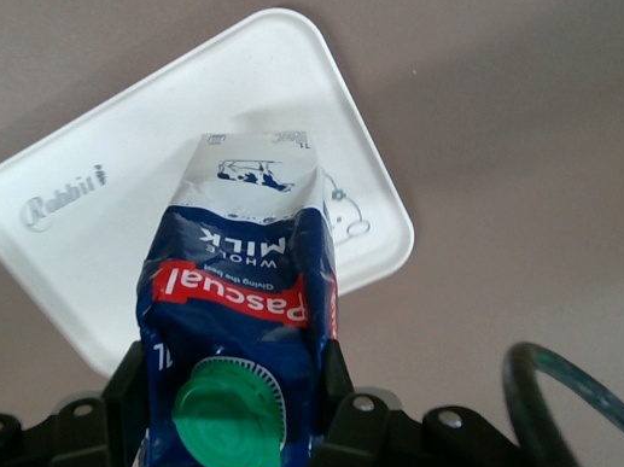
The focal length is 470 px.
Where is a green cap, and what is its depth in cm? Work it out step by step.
Position in the image: (231, 416)
Endpoints: (171, 416), (284, 416)
Apparent size = 284 - 171 = 113 px
Actual size ≈ 3.2 cm
Distance from the camera = focal length · actual size / apparent size = 470 · 3.2 / 113 = 13.3 cm
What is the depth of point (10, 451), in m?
0.102
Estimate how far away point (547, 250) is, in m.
0.368
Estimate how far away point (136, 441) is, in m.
0.131
